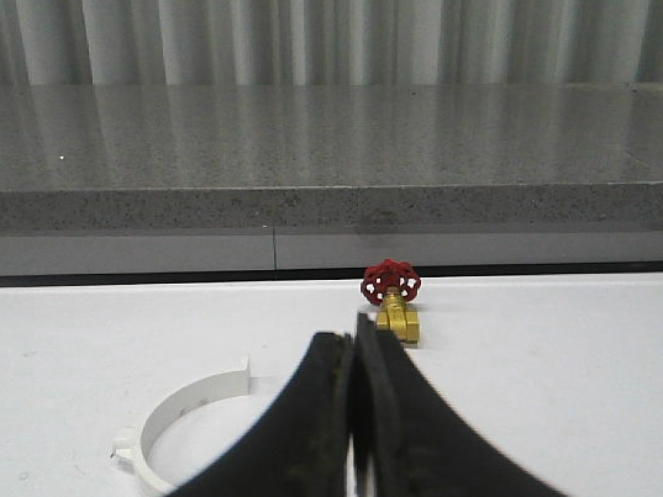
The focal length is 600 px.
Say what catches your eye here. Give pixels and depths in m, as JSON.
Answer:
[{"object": "brass valve", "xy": [394, 303], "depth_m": 0.494}]

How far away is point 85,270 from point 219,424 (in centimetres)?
27.2

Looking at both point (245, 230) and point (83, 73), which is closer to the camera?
point (245, 230)

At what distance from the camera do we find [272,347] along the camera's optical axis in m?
0.490

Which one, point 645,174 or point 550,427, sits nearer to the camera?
point 550,427

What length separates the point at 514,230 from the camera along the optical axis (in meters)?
0.581

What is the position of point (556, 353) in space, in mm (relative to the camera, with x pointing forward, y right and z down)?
(468, 174, 81)

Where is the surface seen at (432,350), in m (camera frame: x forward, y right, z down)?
(0.477, 0.080, 0.081)

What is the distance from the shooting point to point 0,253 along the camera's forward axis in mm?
592

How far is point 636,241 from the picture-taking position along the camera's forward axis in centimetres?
58.9

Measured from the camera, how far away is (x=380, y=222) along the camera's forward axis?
1.868ft

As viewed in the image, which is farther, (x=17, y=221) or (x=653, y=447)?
(x=17, y=221)

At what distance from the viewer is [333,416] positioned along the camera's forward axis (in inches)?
3.40

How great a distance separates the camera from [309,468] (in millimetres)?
72

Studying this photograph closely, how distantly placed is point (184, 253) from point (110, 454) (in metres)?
0.243

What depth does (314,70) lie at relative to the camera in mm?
1016

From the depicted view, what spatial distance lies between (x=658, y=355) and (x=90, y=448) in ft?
1.333

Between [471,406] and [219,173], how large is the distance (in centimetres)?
32.6
